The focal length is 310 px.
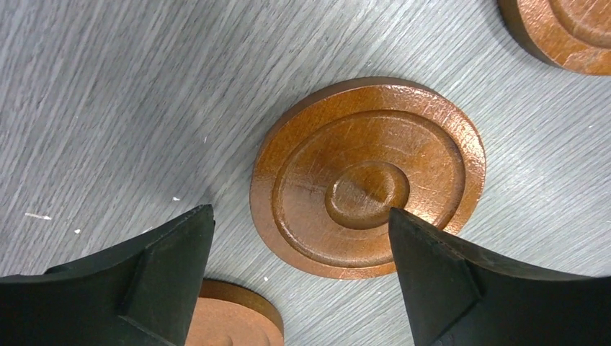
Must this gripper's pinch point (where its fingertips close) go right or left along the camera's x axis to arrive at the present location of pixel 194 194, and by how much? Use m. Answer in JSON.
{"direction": "left", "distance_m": 0.051}

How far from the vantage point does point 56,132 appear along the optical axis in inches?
5.04

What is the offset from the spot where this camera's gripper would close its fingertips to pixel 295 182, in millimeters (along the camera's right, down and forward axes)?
(-2, -14, -9)

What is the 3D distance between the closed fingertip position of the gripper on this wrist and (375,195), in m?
0.037

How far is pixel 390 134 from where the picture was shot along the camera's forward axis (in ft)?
0.431

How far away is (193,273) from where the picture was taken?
0.123m

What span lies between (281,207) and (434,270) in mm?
73

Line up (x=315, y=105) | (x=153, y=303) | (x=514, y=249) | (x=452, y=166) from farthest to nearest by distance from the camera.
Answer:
(x=514, y=249)
(x=452, y=166)
(x=315, y=105)
(x=153, y=303)

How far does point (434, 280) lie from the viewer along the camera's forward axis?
9.7cm

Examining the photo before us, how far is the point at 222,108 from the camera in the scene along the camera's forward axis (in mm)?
128

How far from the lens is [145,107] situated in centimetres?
12.5

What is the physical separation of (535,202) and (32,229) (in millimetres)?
264

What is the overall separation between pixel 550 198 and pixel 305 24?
16.0 centimetres

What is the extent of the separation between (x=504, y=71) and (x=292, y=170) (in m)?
0.098

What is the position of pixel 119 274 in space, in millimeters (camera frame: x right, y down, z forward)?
(-45, 24, 74)

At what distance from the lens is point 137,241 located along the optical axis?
0.098 metres

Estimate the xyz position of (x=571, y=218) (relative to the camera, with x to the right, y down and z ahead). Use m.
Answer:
(0.154, 0.025, 0.178)

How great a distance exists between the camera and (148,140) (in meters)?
0.133

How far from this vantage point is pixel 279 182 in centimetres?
13.9

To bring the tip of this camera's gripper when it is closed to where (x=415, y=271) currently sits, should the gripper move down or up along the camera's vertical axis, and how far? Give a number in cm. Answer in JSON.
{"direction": "down", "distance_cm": 1.7}

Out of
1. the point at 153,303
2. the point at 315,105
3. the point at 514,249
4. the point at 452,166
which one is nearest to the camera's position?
the point at 153,303

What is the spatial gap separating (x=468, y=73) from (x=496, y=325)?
0.100 meters

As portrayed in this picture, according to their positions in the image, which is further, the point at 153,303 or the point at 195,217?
the point at 195,217

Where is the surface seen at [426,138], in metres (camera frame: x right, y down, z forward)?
(0.052, -0.016, 0.134)

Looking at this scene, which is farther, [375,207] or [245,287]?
[245,287]

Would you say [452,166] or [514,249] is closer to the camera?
[452,166]

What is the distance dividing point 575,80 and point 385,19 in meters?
0.090
